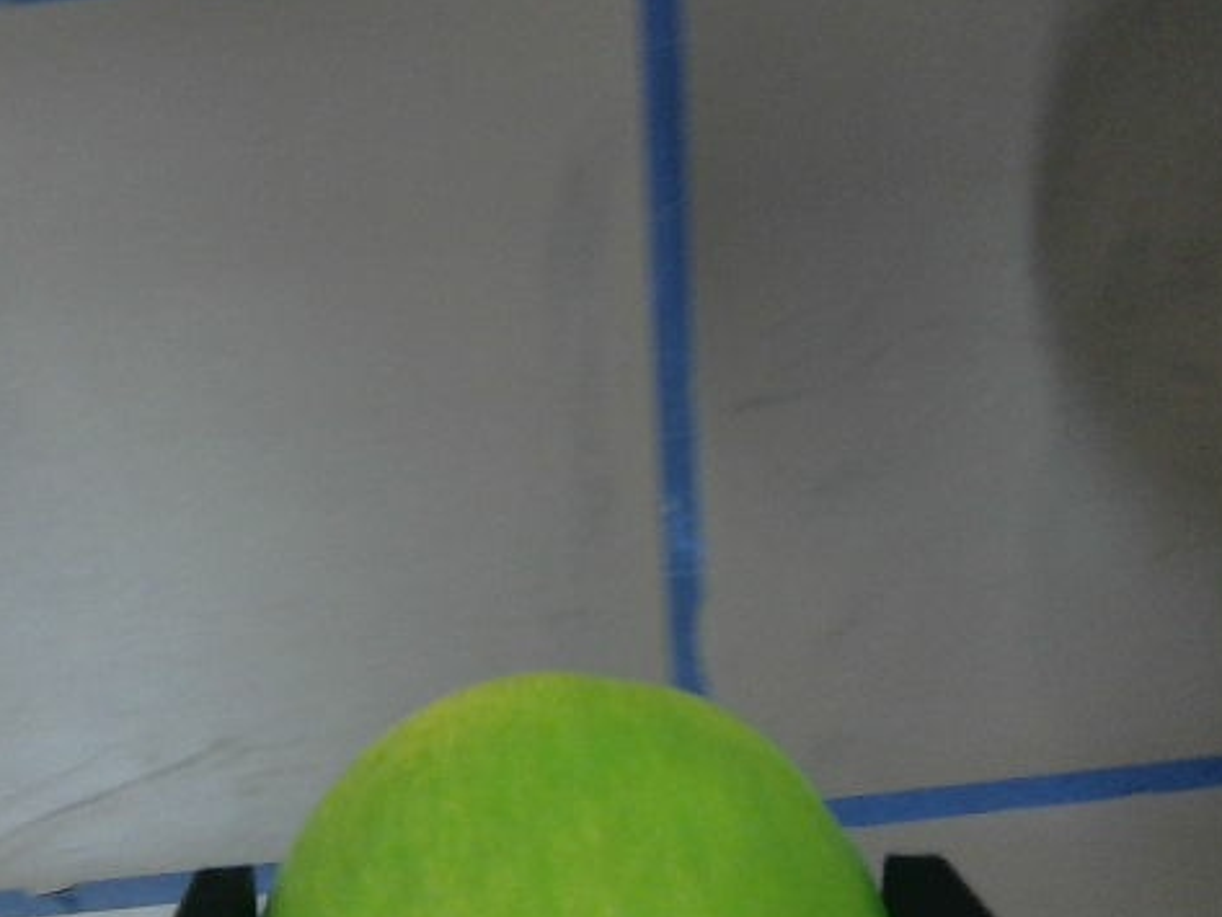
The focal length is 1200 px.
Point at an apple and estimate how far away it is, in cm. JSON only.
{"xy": [569, 884], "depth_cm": 11.9}
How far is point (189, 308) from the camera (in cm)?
29.3
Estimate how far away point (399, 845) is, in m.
0.126
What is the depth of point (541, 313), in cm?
29.4
